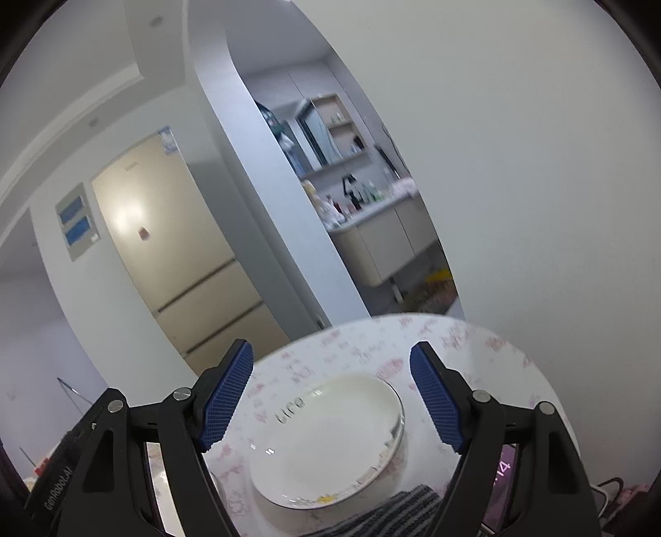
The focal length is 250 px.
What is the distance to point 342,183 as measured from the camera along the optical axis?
1844mm

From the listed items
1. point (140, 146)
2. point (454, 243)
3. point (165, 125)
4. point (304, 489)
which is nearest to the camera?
point (304, 489)

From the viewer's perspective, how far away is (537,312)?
0.28 m

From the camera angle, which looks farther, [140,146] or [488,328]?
[140,146]

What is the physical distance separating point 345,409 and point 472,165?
1.166ft

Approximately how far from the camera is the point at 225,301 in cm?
113.2

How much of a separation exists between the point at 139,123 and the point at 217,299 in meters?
1.57

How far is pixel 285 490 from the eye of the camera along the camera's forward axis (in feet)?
0.68

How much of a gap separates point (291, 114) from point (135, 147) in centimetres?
122.8

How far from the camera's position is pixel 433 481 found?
15.8 cm

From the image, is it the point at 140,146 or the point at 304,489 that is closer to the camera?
the point at 304,489

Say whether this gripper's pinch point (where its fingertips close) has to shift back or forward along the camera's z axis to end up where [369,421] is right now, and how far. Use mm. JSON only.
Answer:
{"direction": "forward", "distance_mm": 131}

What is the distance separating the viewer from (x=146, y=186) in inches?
37.13

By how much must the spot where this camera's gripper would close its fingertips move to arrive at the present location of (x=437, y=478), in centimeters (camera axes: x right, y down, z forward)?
(9.6, 14.7, 2.9)

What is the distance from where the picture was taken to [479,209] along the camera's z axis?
0.948ft

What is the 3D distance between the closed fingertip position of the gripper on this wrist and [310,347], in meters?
0.41

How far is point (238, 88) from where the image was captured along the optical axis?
3.687 feet

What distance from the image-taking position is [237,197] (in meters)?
1.62

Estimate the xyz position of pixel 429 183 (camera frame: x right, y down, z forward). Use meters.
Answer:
(0.146, -0.135, 0.334)

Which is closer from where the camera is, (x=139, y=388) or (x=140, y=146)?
(x=140, y=146)

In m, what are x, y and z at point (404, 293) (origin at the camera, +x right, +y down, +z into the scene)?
(0.646, 0.157, 2.118)

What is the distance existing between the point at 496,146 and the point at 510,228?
10.6cm

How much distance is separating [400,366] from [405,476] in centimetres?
17.4

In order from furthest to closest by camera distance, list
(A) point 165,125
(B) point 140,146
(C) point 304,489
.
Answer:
(A) point 165,125
(B) point 140,146
(C) point 304,489

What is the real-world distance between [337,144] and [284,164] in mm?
766

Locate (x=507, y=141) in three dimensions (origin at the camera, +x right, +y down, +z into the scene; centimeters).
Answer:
(20.1, -15.1, 20.5)

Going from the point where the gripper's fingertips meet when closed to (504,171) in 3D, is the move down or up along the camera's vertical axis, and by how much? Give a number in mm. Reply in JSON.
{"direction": "up", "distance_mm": 160}
